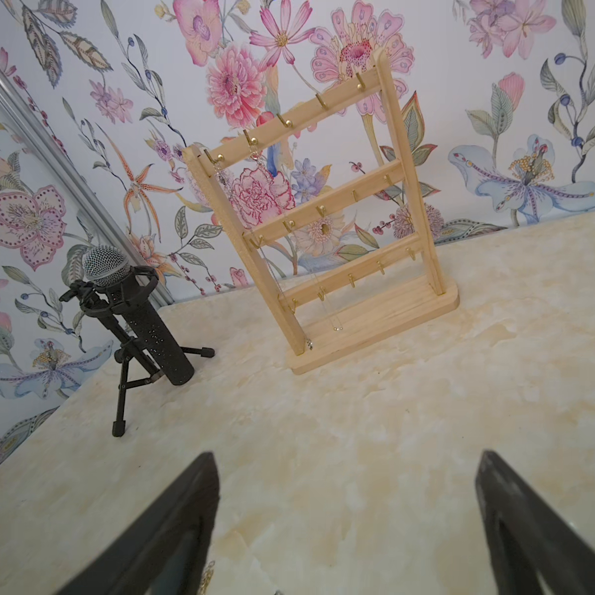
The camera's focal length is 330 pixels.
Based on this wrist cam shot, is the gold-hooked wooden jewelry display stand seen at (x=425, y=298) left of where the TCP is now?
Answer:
no
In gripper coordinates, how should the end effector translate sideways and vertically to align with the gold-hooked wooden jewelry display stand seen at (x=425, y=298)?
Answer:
10.2 cm right; 12.6 cm down
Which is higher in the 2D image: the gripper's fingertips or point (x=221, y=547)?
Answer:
the gripper's fingertips
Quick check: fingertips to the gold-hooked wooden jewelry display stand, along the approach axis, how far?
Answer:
33.2 cm
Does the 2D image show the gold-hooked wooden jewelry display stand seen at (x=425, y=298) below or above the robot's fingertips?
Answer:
above
